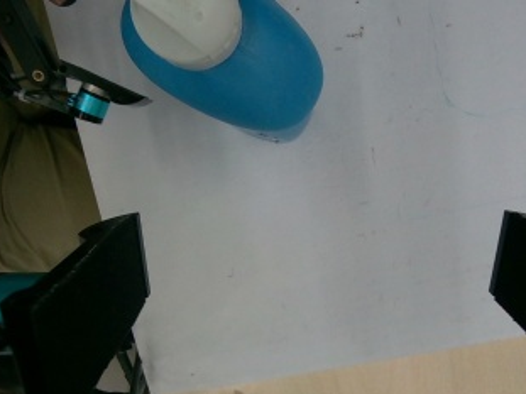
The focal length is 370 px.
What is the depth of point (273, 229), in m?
0.313
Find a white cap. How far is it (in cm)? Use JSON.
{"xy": [188, 29], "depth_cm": 10.8}
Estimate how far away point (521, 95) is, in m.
0.292
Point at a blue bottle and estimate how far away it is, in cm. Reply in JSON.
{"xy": [251, 80], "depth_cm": 13.5}
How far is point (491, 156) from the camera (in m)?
0.299
